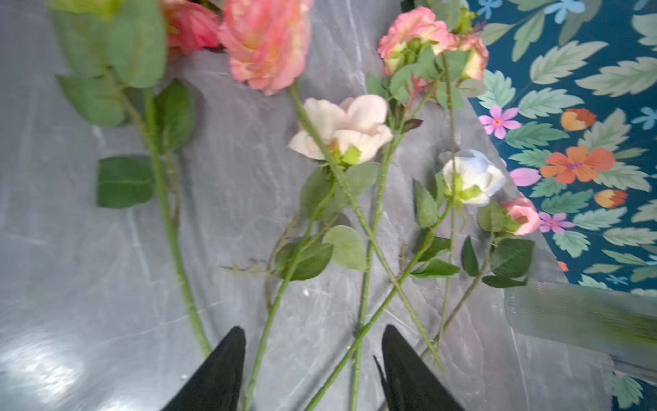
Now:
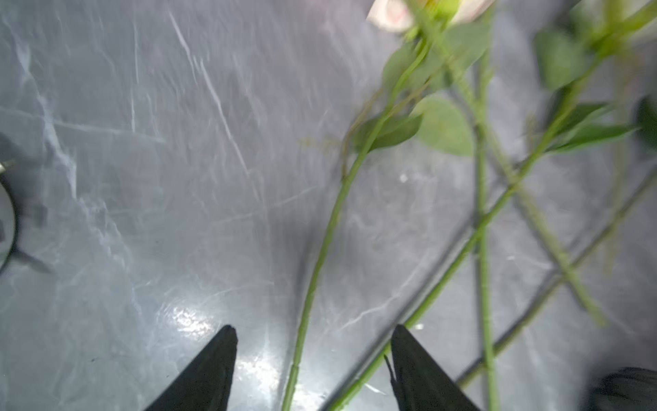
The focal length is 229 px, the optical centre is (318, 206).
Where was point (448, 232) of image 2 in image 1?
[335, 341]
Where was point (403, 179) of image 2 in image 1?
[306, 293]
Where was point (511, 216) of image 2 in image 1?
[381, 325]
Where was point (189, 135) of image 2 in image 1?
[85, 239]
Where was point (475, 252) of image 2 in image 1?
[353, 357]
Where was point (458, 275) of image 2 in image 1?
[338, 379]
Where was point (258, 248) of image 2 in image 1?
[147, 369]
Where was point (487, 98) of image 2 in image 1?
[379, 226]
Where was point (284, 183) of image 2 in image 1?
[190, 296]
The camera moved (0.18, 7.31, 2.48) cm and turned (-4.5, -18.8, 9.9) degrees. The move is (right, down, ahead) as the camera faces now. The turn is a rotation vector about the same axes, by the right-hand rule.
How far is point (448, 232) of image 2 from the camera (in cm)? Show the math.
Match in image 1: (335, 341)
Lens distortion: small, but non-square pixels can throw off triangulation
Depth ≈ 18.2 cm
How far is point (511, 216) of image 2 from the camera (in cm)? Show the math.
Match in image 1: (381, 325)
Lens distortion: small, but non-square pixels can throw off triangulation
Depth ≈ 19.3 cm
